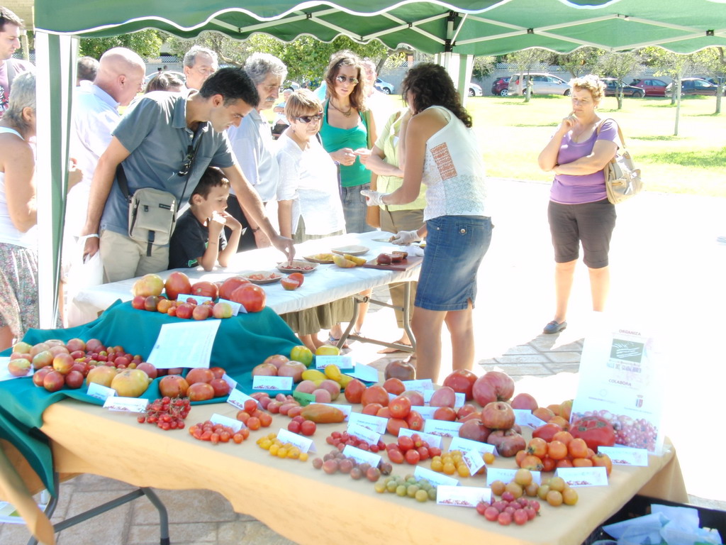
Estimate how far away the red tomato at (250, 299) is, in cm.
272.5
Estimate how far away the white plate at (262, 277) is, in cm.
334.8
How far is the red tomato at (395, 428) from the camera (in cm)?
203.3
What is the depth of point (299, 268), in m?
3.55
